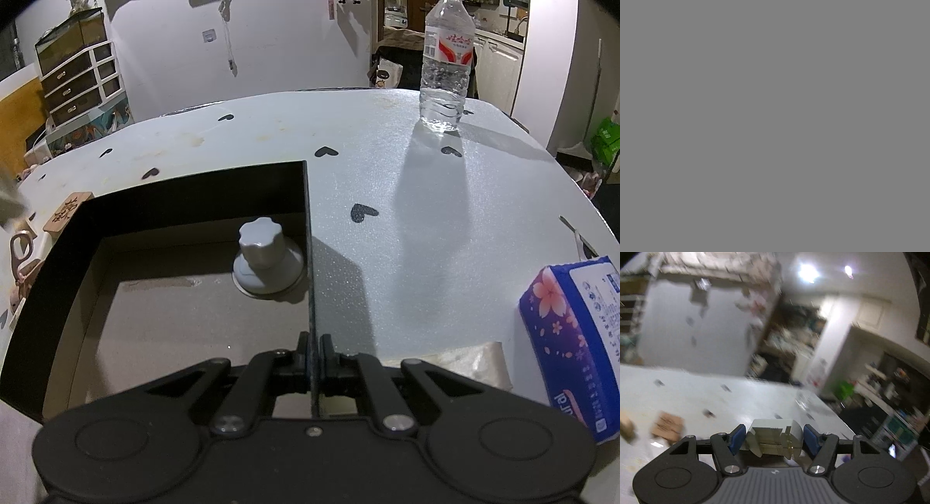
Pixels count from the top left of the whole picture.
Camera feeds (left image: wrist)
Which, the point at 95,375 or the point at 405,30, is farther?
the point at 405,30

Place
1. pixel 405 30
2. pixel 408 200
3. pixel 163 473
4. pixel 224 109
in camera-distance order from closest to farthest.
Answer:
1. pixel 163 473
2. pixel 408 200
3. pixel 224 109
4. pixel 405 30

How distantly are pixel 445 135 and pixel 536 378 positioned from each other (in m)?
0.328

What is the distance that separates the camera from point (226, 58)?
927mm

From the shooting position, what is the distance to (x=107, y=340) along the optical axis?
0.174 m

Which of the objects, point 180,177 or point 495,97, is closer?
point 180,177

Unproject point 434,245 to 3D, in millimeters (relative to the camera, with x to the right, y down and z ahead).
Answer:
(95, -19, 217)

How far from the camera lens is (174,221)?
8.17 inches

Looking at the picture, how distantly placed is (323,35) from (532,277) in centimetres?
117.6

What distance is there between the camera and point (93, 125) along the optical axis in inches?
30.88

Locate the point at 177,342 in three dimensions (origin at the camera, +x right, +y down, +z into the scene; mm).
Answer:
(-93, 49, 173)

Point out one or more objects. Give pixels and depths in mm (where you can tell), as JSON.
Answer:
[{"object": "water bottle", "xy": [445, 74]}, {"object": "blue tissue pack", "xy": [573, 337]}, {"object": "carved wooden tile", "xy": [68, 212]}, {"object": "crumpled clear wrapper", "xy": [465, 364]}, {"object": "black box", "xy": [309, 248]}, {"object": "white table", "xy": [426, 233], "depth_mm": 225}]

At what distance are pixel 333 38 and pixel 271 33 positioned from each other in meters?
0.249

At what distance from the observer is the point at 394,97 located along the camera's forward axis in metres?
0.438

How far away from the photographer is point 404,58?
871 millimetres

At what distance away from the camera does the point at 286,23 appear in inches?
32.55

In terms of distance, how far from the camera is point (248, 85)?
1.028m

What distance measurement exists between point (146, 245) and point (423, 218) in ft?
0.804
